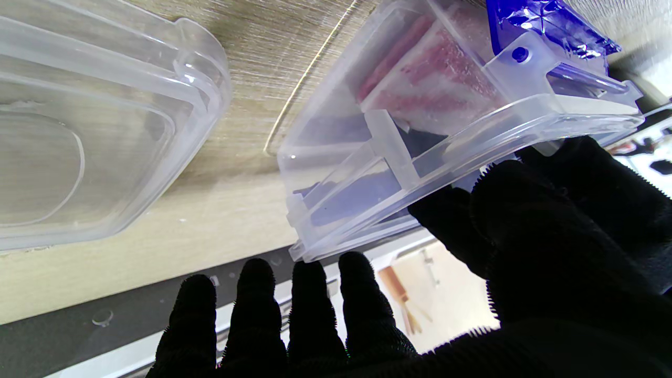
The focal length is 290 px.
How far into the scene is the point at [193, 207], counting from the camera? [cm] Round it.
Roughly 21cm.
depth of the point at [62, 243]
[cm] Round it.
Estimated at 19cm.
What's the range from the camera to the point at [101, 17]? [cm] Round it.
Around 7cm.
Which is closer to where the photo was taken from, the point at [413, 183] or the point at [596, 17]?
Closer: the point at [413, 183]
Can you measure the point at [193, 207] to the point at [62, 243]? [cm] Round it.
It's about 8cm.
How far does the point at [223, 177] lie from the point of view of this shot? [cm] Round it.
It's roughly 18cm from the lens.
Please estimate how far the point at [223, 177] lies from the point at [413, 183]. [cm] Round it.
The distance is about 14cm.
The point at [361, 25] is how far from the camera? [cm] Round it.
Approximately 11cm.
